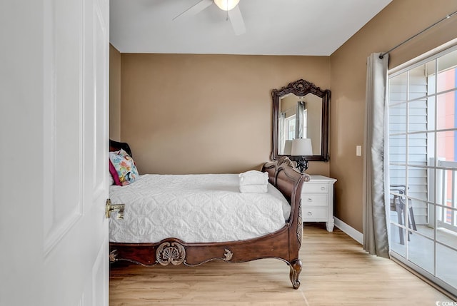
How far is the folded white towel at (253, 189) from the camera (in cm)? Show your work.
Endpoints: (239, 188), (267, 188)
True span ≈ 25.2 cm
Apparent span = 267 - 239 = 28 px
Focal length ≈ 240 px
Depth = focal length · true span / apparent span = 240 · 25.2 / 28 = 216.0 cm
